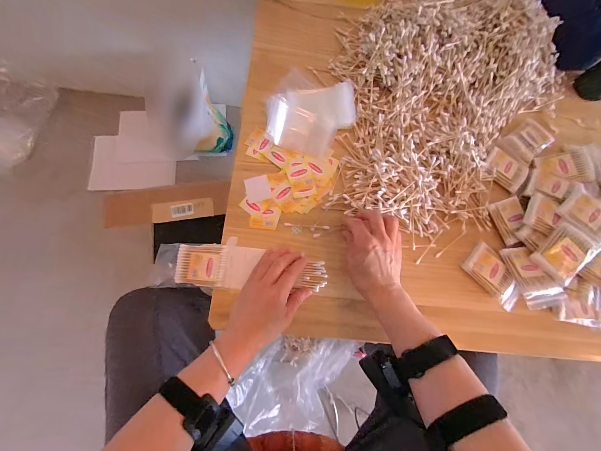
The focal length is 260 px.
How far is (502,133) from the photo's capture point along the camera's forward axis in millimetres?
527

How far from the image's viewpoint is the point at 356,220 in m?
0.405

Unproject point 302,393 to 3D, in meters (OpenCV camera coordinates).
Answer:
(0.008, 0.533, 0.829)

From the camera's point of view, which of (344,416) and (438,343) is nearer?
(438,343)

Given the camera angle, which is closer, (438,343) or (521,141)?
(438,343)

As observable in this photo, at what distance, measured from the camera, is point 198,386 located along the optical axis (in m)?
0.298

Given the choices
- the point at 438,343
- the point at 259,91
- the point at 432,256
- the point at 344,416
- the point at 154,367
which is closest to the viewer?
the point at 438,343

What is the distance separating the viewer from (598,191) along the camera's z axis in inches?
18.37

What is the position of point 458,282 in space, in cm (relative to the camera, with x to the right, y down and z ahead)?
(27.6, 9.9, 45.5)

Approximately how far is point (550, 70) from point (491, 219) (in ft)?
1.072

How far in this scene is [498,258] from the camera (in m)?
0.445

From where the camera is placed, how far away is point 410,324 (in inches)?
12.94

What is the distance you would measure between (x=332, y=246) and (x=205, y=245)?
8.08 inches

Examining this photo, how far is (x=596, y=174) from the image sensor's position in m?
0.470

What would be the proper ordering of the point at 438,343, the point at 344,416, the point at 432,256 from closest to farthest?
1. the point at 438,343
2. the point at 432,256
3. the point at 344,416

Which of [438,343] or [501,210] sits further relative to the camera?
[501,210]

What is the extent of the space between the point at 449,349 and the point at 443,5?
1.953 feet

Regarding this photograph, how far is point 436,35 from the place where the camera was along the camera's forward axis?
0.492 m

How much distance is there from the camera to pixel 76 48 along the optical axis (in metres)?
1.129

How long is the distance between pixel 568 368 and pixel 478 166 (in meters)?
1.035

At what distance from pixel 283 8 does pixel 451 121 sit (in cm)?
40.3

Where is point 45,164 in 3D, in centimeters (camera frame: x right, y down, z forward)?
(-159.2, -37.8, 162.8)

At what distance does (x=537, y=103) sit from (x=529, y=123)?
5.8cm
